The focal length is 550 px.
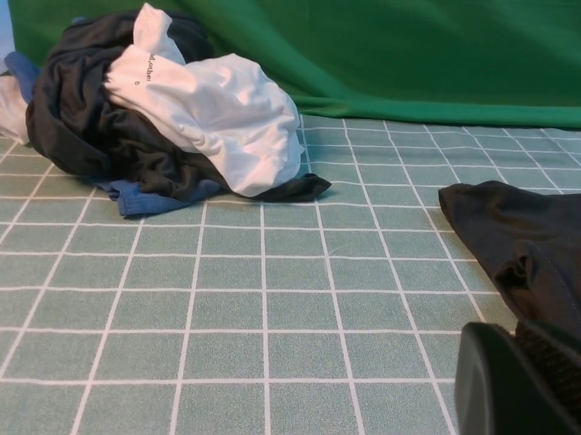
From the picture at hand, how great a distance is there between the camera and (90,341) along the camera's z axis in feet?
1.051

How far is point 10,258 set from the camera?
1.257 feet

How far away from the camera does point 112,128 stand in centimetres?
44.7

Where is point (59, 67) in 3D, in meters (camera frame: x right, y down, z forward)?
(-0.187, -0.122, 0.450)

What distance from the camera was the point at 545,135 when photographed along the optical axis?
0.628 metres

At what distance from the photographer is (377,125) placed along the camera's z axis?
24.63 inches

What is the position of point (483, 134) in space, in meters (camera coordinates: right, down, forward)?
(0.219, -0.095, 0.622)

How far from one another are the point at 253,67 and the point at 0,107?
0.243 meters

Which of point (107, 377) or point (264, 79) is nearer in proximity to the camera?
point (107, 377)

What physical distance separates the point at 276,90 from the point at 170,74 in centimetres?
10.4

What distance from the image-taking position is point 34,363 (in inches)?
11.97

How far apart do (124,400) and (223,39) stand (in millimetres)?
448

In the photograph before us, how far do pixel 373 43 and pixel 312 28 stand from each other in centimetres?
7.1

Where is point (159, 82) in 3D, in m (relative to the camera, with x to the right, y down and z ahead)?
(-0.107, -0.110, 0.450)

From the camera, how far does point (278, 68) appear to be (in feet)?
2.074

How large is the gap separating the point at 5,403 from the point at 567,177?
0.511 m

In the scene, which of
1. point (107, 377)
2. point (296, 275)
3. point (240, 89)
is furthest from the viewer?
point (240, 89)

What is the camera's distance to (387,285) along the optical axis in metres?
0.379

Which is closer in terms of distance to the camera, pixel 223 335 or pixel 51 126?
pixel 223 335

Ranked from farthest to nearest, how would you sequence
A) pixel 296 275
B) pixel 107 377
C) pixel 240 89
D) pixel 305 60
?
pixel 305 60
pixel 240 89
pixel 296 275
pixel 107 377

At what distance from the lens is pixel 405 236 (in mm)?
433

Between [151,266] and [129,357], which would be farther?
[151,266]

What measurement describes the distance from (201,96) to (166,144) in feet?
0.165
